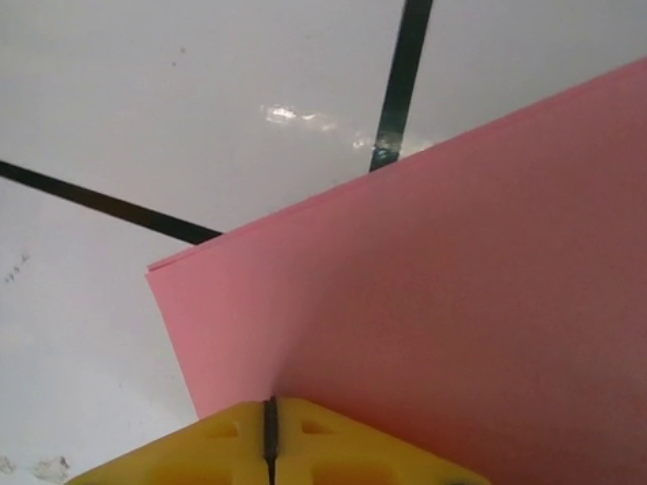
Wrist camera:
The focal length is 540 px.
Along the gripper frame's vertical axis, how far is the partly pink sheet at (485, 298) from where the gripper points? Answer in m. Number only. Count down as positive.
-0.031
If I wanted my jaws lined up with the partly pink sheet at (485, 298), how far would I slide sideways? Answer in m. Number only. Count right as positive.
+0.029
